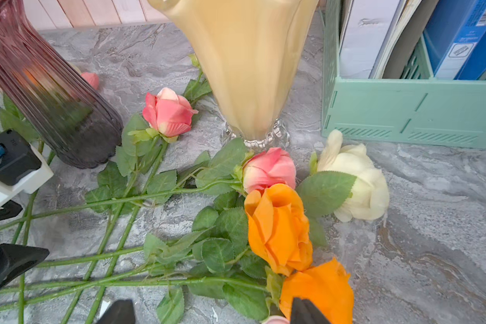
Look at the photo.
Q: Which side of the ribbed vase at (18, 67) is its near side to the gripper, left or right, as the camera sees it? Return JSON.
A: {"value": "right"}
Q: From the camera's view, which side of the gripper, left or right, is opposite the side the ribbed vase at (18, 67) is on? Return JSON.
A: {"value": "right"}
Q: If the file holder at (461, 120) were slid sideways to the farther side edge of the photo, which edge would it reach, left or right? Return JSON.
A: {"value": "left"}
